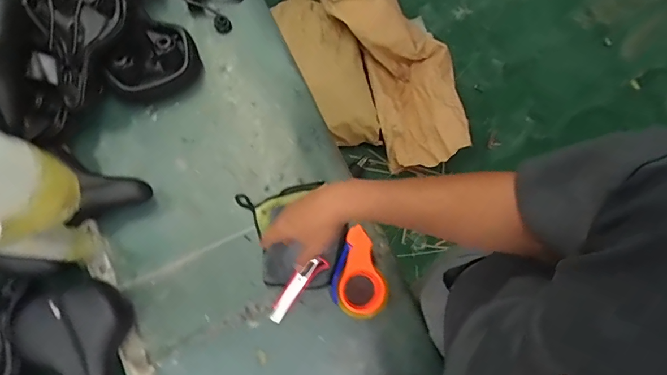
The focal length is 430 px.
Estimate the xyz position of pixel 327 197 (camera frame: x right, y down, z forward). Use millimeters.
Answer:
(-7, 12, 538)

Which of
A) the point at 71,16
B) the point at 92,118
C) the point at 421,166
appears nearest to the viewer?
the point at 71,16

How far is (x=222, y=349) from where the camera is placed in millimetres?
797

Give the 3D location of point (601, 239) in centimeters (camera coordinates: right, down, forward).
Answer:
(16.7, 3.2, 26.9)

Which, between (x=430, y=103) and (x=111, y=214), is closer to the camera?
(x=111, y=214)

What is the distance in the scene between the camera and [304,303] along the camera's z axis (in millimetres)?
830

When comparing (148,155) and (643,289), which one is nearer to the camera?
(643,289)

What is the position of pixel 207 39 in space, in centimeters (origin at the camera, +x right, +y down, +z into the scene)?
(-27.9, -32.8, 95.5)

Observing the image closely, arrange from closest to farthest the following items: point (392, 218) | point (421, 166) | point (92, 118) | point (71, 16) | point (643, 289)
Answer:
point (643, 289)
point (392, 218)
point (71, 16)
point (92, 118)
point (421, 166)

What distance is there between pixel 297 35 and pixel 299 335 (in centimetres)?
115.7

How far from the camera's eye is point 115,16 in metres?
0.784

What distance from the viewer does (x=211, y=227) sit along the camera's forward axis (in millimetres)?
851

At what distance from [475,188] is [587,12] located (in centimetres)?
179.4

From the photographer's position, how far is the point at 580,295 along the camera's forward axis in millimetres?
265

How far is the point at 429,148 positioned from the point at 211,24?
2.889 ft

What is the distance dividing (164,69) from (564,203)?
0.782 metres

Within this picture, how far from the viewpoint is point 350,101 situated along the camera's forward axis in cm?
161.3

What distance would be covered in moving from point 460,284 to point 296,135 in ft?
1.492

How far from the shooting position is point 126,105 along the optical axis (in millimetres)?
897

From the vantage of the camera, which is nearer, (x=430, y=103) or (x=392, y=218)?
(x=392, y=218)

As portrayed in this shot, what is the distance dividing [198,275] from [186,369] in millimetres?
167

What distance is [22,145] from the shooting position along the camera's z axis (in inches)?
19.72

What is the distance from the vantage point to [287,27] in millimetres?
1604
